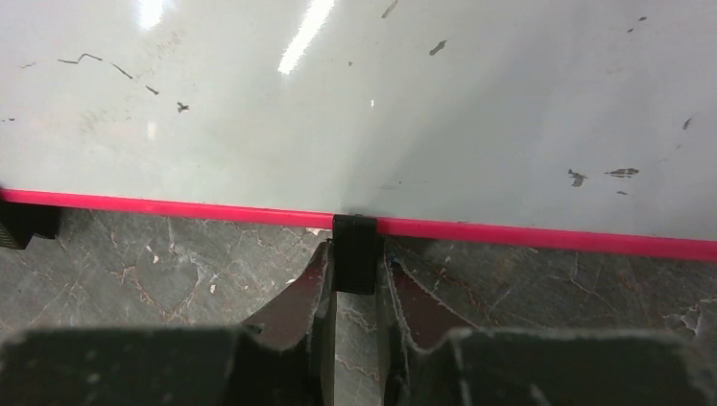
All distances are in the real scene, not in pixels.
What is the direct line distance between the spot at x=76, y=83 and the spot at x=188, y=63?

Straight-line distance, the spot at x=76, y=83 to the spot at x=188, y=63: 4.3 cm.

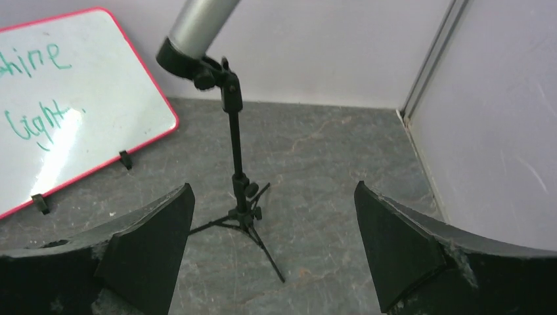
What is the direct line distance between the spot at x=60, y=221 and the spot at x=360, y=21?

Straight-line distance, the spot at x=60, y=221 to the spot at x=360, y=21: 69.8 cm.

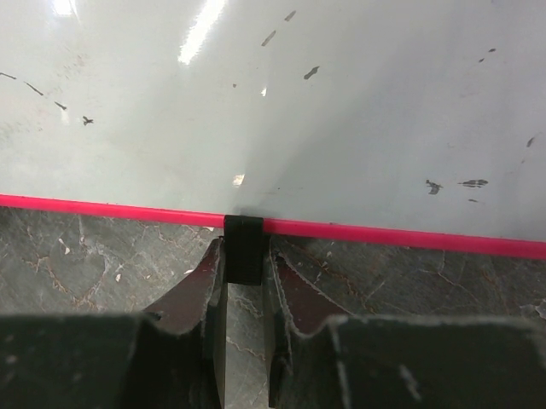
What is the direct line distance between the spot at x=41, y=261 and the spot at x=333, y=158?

Straight-line distance, the spot at x=41, y=261 to the spot at x=333, y=158: 15.3 cm.

